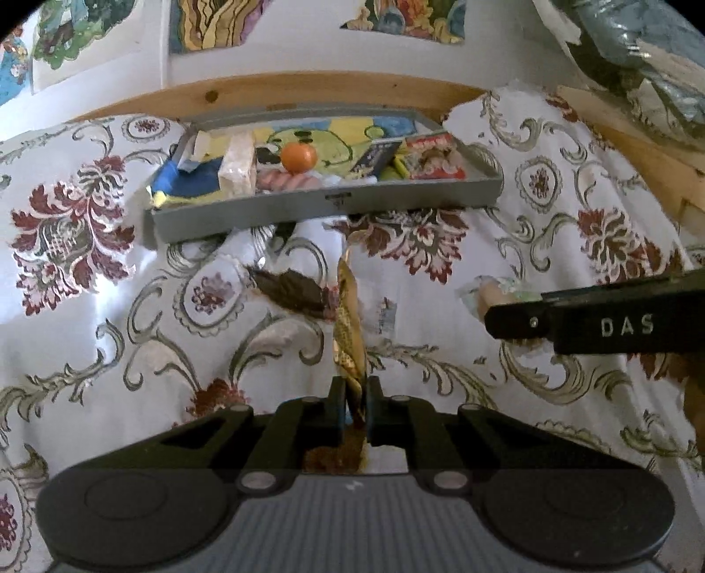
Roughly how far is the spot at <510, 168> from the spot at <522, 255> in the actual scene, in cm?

12.9

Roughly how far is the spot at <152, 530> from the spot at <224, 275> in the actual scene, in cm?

23.3

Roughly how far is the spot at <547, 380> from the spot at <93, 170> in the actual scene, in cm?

47.9

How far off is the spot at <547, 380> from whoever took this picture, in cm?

21.1

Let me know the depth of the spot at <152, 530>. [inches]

1.5

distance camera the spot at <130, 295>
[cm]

24.5

